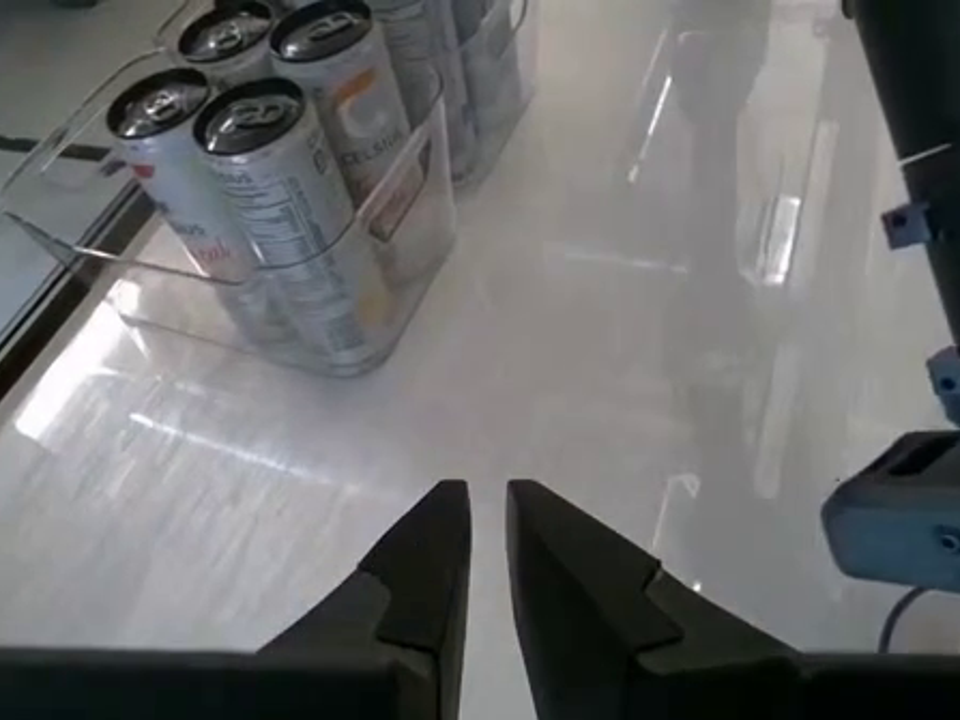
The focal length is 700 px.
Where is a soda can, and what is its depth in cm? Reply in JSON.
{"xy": [258, 127], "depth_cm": 30.0}
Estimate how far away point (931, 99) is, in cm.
14.8
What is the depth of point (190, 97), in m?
0.33
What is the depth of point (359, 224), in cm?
33.6
